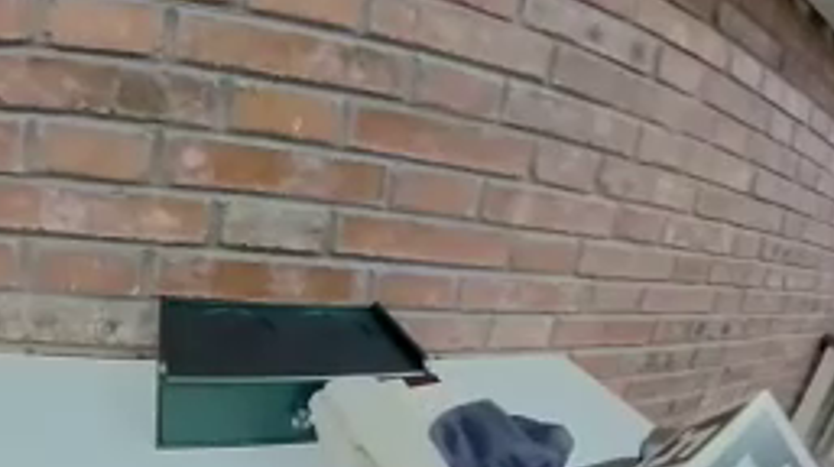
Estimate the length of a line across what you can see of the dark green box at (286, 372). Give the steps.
Actual size: about 22.1 cm
Opposite edges: (160, 372), (413, 372)
Size in the image = 413 - 160 = 253 px
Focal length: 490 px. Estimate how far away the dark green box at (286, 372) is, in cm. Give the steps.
Depth = focal length * actual size / size in the image = 490 * 22.1 / 253 = 42.8 cm
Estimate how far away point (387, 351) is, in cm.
47.9
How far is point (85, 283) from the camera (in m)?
0.459
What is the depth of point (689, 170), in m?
0.687
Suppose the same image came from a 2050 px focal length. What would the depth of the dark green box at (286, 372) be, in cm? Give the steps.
Depth = focal length * actual size / size in the image = 2050 * 22.1 / 253 = 179.1 cm
